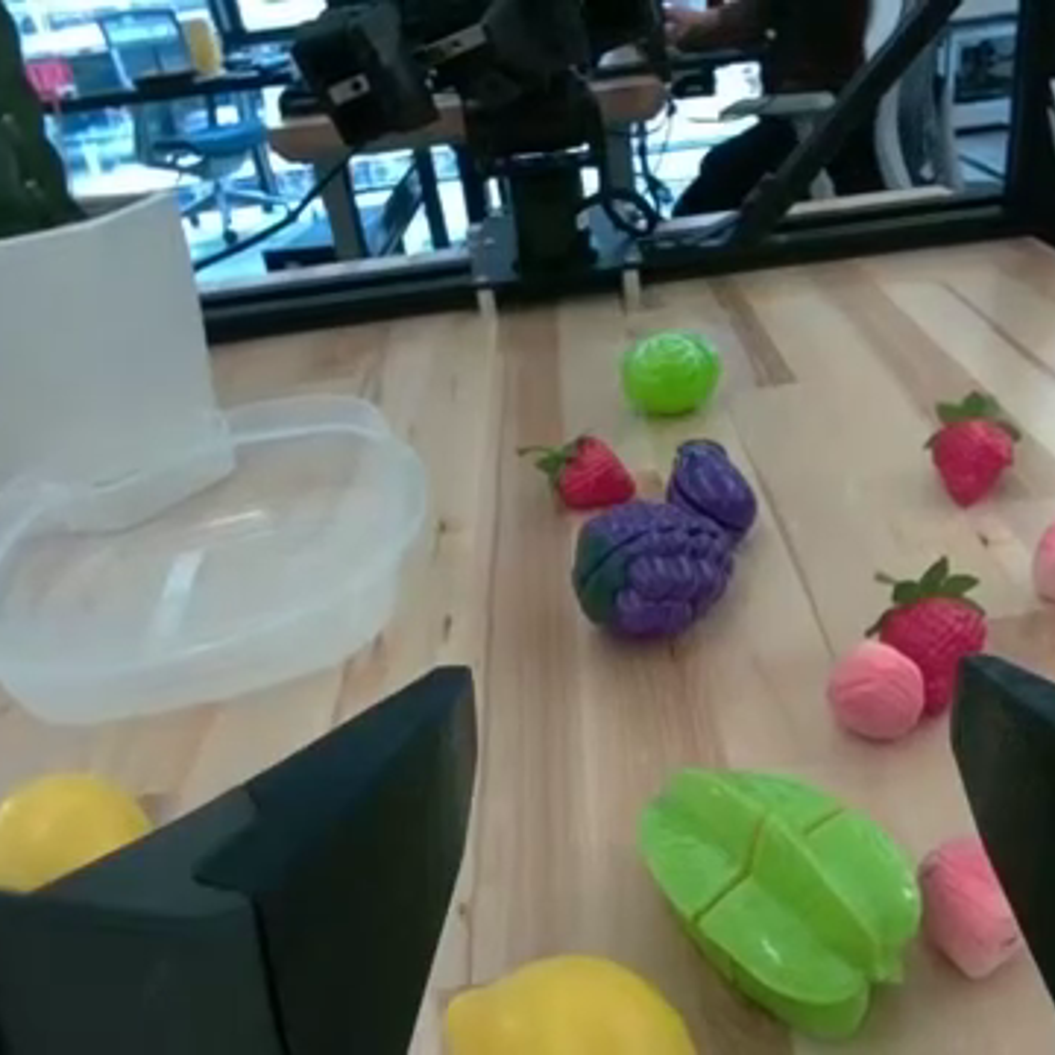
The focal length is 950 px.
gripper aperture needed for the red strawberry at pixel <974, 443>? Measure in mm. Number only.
37

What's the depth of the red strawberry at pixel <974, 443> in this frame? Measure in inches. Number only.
16.0

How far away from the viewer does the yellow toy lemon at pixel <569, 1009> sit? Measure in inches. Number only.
7.5

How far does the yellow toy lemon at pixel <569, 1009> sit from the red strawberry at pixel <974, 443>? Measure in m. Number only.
0.301

